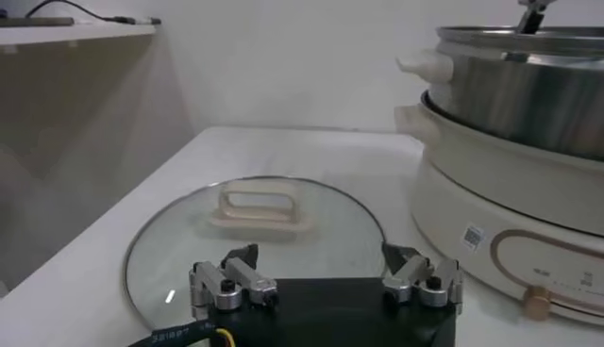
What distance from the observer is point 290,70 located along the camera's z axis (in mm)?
642

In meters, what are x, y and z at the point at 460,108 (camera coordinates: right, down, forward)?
(0.139, -0.061, 0.273)

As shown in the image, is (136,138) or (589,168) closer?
(589,168)

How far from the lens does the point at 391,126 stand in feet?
2.207

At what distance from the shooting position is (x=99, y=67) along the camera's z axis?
0.663 m

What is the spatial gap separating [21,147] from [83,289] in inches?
27.86

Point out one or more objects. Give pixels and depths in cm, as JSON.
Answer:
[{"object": "cream handle", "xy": [254, 206], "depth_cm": 35.4}]

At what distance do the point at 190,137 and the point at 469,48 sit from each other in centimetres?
62.6

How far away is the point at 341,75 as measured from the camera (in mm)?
636

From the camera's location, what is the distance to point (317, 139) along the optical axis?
25.61 inches

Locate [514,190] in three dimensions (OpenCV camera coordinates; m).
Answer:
(0.170, 0.009, 0.247)

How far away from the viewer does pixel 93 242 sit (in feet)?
1.175

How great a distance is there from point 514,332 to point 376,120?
1.595 feet

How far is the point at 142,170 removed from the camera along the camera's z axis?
2.560ft

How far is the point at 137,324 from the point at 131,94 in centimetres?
58.2

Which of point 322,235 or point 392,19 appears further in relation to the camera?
point 392,19

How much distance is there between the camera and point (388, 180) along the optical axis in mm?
493

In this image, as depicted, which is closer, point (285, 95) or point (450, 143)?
point (450, 143)
